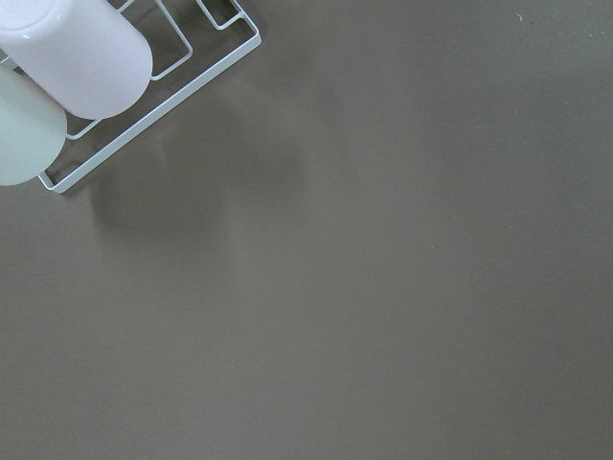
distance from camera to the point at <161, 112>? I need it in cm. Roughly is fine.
around 39 centimetres
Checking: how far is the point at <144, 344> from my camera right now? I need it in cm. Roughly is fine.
around 37 centimetres
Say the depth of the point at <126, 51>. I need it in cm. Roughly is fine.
around 28 centimetres
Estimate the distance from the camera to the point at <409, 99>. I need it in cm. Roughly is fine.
around 38 centimetres
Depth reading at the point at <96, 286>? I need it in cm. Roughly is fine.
around 38 centimetres
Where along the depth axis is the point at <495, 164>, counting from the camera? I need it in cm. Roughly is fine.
around 37 centimetres
